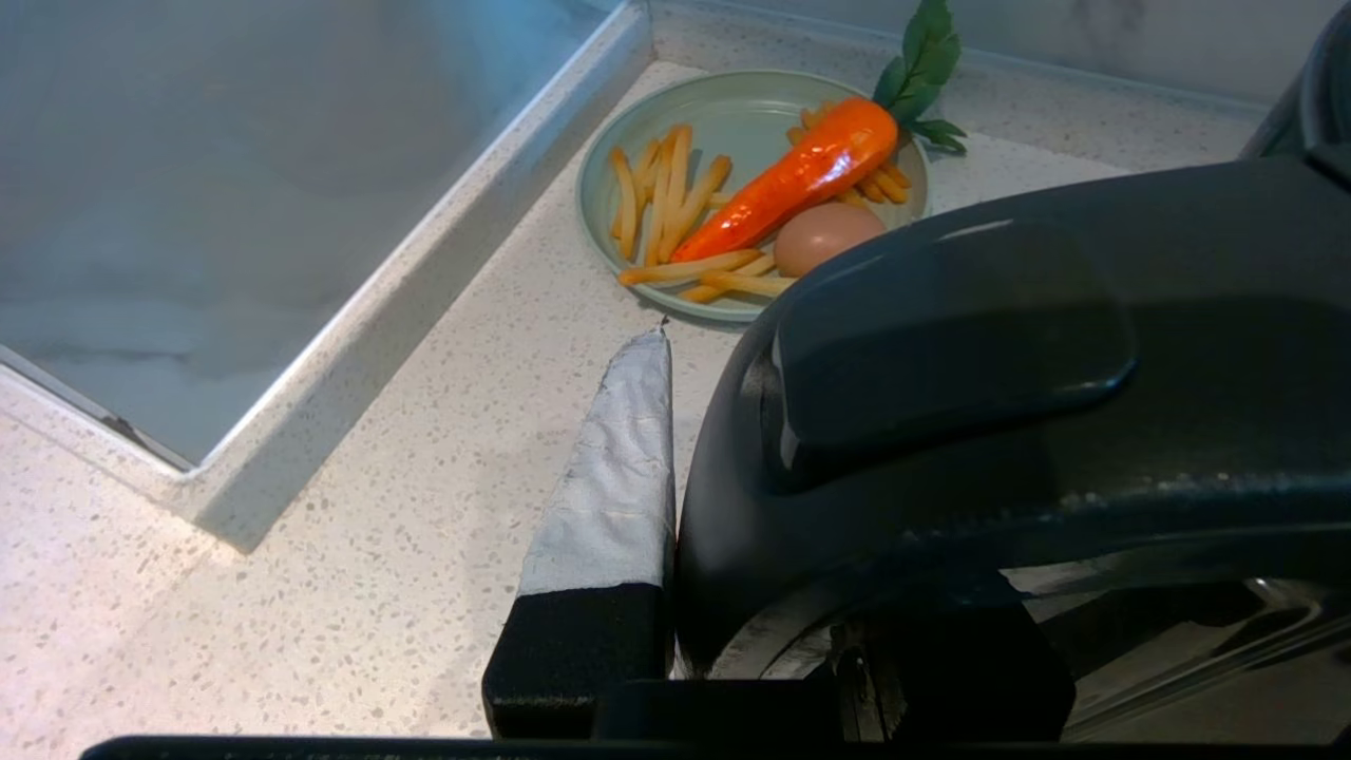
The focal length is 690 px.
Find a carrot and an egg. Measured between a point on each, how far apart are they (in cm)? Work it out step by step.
Carrot: pixel (847, 146), depth ≈ 37.4 cm
Egg: pixel (832, 225), depth ≈ 35.4 cm
Difference across the image ≈ 5.0 cm
Depth difference = 37.4 − 35.4 = 2.0 cm
Distance = √(difference across the image² + depth difference²) = √(5.0² + 2.0²) = 5.4 cm
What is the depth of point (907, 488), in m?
0.071
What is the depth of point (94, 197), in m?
0.230
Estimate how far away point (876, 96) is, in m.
0.400
